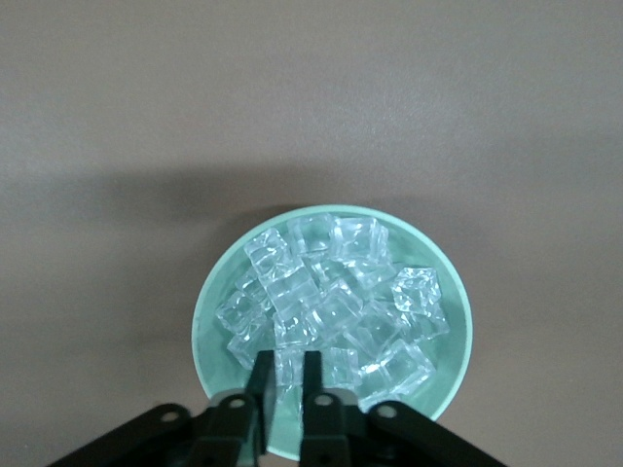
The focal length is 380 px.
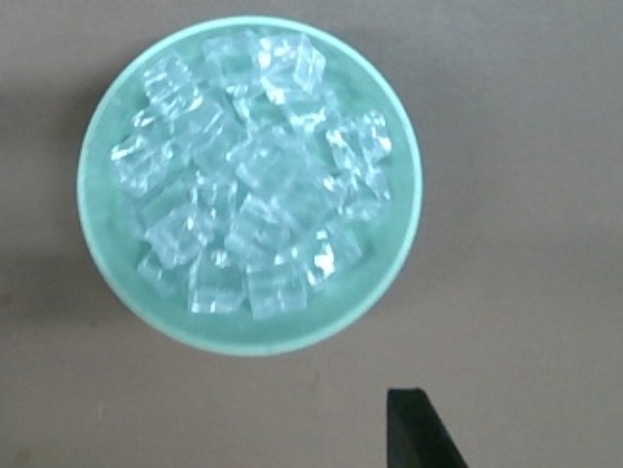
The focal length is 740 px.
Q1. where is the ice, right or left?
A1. left

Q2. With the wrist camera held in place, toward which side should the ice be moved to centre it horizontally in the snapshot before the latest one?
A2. left

